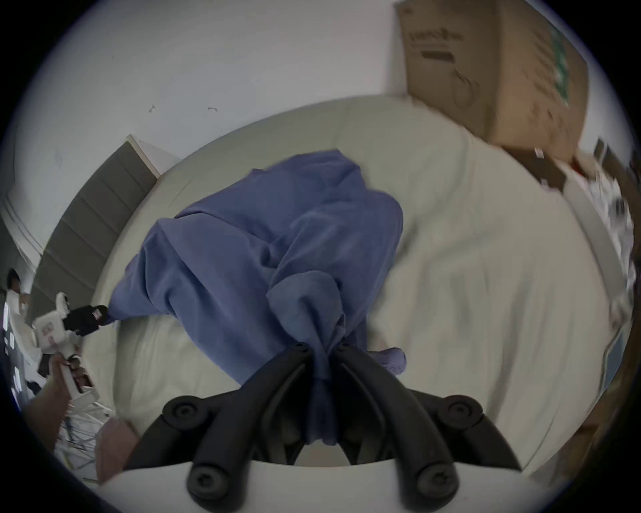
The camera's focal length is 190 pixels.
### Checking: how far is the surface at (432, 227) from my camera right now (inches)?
Roughly 7 in.

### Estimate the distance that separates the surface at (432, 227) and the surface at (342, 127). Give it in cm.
approx 33 cm

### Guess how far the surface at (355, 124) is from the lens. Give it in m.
Looks like 0.36 m.

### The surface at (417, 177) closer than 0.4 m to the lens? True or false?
true

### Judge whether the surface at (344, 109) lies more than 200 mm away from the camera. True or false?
true

